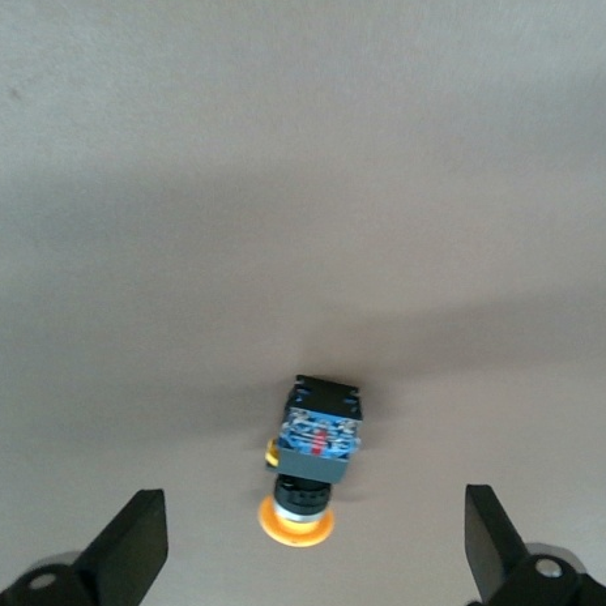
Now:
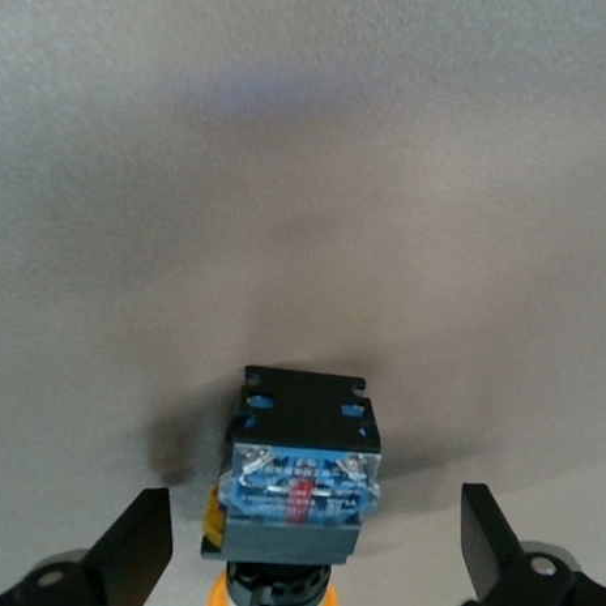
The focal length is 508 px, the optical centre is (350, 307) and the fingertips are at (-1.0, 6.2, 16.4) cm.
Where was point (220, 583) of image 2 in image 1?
[271, 490]
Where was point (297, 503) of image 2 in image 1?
[318, 443]
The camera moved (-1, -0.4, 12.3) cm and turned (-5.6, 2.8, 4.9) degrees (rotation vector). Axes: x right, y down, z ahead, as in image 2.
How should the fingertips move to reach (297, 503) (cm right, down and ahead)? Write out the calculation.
Match in image 1: (318, 443)
Lens distortion: small
Corrected for the turn = (318, 443) rotated by (5.6, -2.8, -4.9) degrees = (303, 395)
Shift in y = 395 − 503 = -108 px
Pixels from centre = 395 − 307 = 88 px
Depth = (focal length × move down − pixels from centre × move ahead) / shift = (508 × (-0.4) − 88 × 12.3) / (-108) = (-203.2 − 1082.4) / (-108) = -1285.6 / (-108) = 11.9 cm
Right of the camera = (x − centre x) × depth / focal length = (297 − 350) × 11.9 / 508 = -1.2 cm
Down from the camera = (y − centre y) × depth / focal length = (503 − 307) × 11.9 / 508 = 4.6 cm
Offset = (right, down, depth) − fingertips = (-1.2, 4.6, 11.9) − (-1.0, 6.2, 16.4) = (-0.2, -1.6, -4.5) cm
Between the fingers? no
